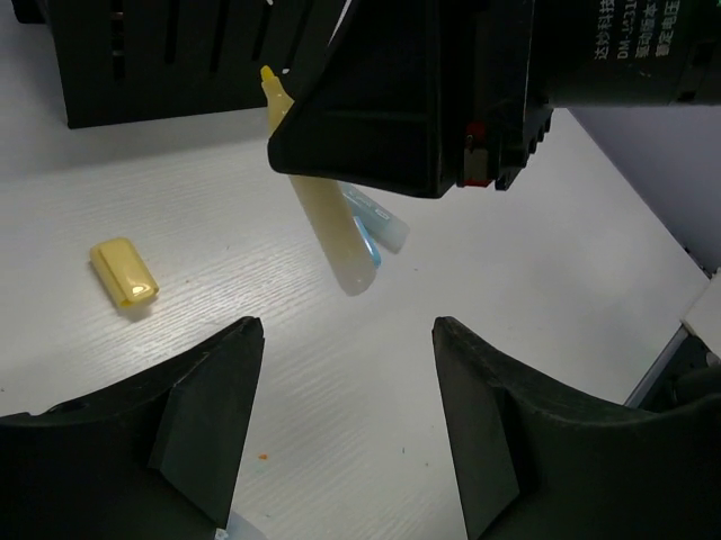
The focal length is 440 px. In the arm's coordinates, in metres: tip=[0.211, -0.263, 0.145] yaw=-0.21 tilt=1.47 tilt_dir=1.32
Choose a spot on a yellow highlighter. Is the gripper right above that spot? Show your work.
Yellow highlighter: at (321, 197)
Spot straight below the gripper: (257, 421)
Error right in the picture ≈ -0.008 m, ignoring height (the point only appears right of the landing spot because of the viewpoint)
Error up in the picture ≈ 0.063 m
Picture right, in the arm's axes = (cos(yaw), sin(yaw)) = (cos(-0.21), sin(-0.21)) = (0.978, -0.208)
Picture up, in the arm's axes = (-sin(yaw), cos(yaw)) = (0.208, 0.978)
Move = error right × picture right + error up × picture up = -0.008 × (0.978, -0.208) + 0.063 × (0.208, 0.978) = (0.005, 0.063) m
Target = tip + move = (0.211, -0.263) + (0.005, 0.063) = (0.216, -0.200) m
Length of the move = √(0.005² + 0.063²) = 0.063 m
Lined up (within 0.02 m)? 0.063 ≥ 0.02, so no
